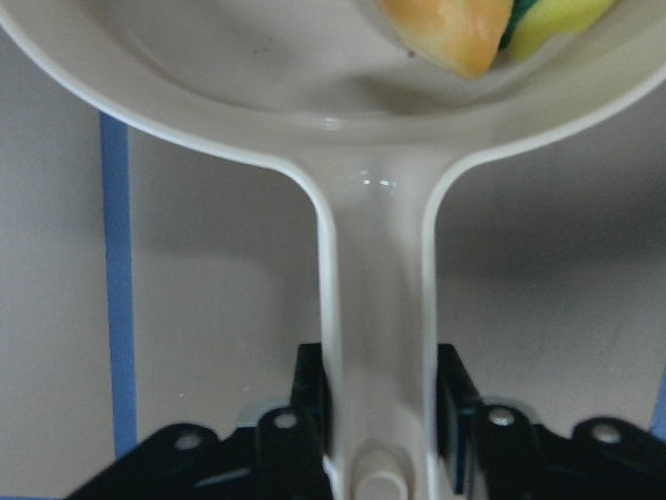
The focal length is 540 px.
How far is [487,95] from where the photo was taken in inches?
7.06

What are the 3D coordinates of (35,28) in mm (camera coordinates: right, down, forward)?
(-77, -57, 140)

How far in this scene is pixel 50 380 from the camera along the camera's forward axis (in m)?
0.233

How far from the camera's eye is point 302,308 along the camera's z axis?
0.744ft

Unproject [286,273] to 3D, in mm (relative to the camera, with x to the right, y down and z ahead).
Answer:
(-19, 10, 222)

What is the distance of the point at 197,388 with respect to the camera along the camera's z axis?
0.774ft

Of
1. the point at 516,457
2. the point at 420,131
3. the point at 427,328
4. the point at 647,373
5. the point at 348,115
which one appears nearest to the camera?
the point at 516,457

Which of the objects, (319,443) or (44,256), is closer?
(319,443)

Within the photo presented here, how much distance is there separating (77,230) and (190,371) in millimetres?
74

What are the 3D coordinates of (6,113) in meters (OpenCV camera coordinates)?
(-0.121, -0.051, 0.201)

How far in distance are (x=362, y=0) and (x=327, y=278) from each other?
99mm

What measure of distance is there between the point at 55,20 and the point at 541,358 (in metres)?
0.219

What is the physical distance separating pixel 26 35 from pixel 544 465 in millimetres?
152

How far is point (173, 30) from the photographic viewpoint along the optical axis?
7.01 inches

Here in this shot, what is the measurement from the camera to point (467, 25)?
163 mm

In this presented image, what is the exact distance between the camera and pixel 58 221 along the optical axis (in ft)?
0.701

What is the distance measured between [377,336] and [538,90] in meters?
0.092

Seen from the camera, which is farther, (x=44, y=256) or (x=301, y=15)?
(x=44, y=256)

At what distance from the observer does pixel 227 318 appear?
227mm

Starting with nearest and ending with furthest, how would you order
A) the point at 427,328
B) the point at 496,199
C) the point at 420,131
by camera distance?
1. the point at 427,328
2. the point at 420,131
3. the point at 496,199

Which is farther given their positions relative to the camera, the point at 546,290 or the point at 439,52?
the point at 546,290

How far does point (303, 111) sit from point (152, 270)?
0.091m

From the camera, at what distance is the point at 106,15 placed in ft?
0.556
